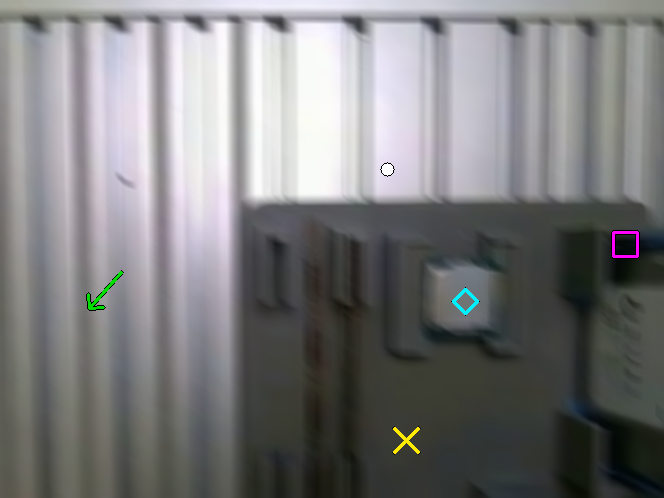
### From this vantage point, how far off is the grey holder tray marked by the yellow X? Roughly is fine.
350 millimeters

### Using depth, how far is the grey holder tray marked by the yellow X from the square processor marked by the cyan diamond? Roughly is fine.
75 millimeters

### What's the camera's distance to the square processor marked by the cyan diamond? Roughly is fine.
344 millimeters

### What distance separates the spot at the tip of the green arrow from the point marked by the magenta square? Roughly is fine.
254 millimeters

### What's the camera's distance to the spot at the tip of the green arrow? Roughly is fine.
340 millimeters

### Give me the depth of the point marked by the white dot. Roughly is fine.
360 millimeters

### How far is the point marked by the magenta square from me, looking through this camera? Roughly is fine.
329 millimeters

